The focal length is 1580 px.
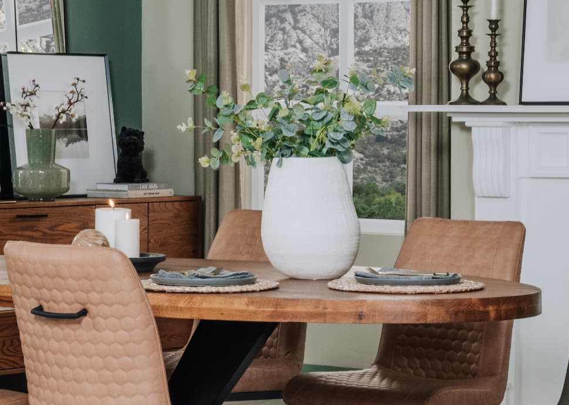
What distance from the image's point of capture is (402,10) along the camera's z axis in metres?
7.06

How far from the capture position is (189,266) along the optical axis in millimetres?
4194

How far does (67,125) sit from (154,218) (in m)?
0.60

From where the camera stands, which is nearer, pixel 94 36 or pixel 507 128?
pixel 507 128

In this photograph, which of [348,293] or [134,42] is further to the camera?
[134,42]

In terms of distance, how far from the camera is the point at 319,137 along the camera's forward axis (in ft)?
12.5

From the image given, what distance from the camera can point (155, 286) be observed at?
138 inches

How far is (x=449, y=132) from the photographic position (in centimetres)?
658

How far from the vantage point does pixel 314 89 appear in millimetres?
3906

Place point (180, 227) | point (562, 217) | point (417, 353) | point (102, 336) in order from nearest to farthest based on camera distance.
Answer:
point (102, 336)
point (417, 353)
point (562, 217)
point (180, 227)

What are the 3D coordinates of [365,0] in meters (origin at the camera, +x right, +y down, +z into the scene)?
(0.36, -0.90, 7.16)

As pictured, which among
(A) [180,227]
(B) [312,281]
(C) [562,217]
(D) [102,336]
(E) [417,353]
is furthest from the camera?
(A) [180,227]

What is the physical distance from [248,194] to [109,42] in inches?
40.9

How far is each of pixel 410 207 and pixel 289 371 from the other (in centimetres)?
217

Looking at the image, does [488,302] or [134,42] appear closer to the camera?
[488,302]

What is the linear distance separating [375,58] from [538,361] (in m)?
1.86

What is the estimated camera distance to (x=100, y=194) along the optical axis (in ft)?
23.7

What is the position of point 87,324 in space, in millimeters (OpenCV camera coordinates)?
(-403, 250, 3214)

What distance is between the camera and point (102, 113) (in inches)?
296

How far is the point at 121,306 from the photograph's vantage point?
317 centimetres

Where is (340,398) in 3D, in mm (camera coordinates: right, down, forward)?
(148, 518, 4159)

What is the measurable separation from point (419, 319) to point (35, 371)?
827 millimetres

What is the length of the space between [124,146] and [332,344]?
1.34m
